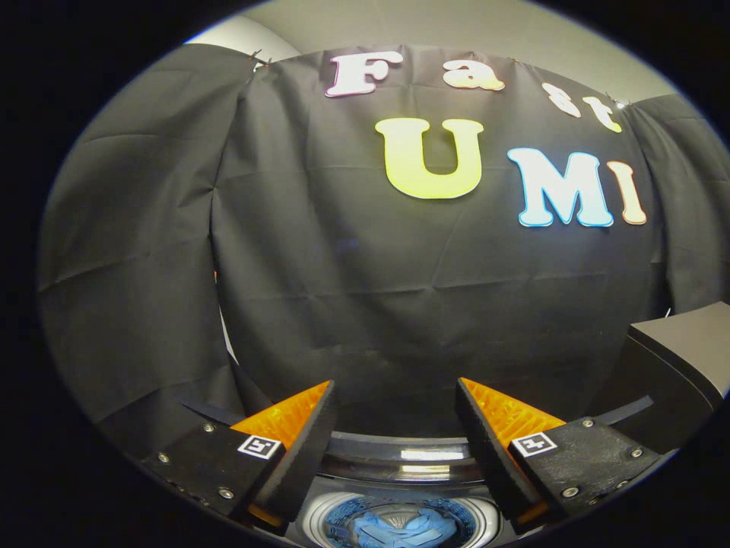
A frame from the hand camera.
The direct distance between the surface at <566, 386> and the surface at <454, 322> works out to 23.3 in.
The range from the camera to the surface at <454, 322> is 26.2 in.
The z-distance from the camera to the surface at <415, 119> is 24.5 in.
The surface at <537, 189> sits 23.2 in from the camera.
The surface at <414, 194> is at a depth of 25.8 in.
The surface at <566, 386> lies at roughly 24.0 in from the camera.
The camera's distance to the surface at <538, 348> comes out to 24.7 in.
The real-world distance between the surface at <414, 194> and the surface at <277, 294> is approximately 19.2 in.
